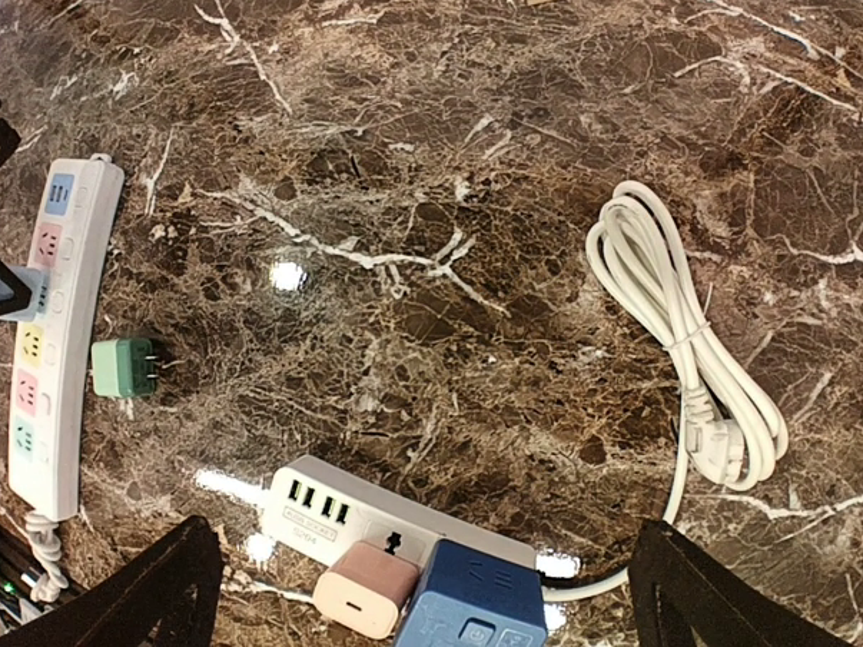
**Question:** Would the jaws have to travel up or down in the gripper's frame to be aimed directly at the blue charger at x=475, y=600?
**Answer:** down

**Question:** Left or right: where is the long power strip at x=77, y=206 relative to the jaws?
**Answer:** left

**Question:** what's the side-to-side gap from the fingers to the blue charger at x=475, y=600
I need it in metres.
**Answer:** right 0.021 m

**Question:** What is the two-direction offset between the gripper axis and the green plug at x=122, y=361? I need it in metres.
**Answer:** left 0.210 m, down 0.074 m

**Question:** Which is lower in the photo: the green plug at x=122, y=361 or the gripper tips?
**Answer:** the gripper tips

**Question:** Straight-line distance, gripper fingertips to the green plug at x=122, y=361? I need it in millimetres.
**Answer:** 290 mm

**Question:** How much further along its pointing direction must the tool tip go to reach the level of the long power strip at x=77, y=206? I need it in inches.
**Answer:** 9.8 in

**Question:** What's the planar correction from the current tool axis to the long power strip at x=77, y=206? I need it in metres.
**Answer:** left 0.271 m, up 0.022 m

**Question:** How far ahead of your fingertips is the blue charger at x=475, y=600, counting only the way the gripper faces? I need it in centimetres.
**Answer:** 4.9 cm

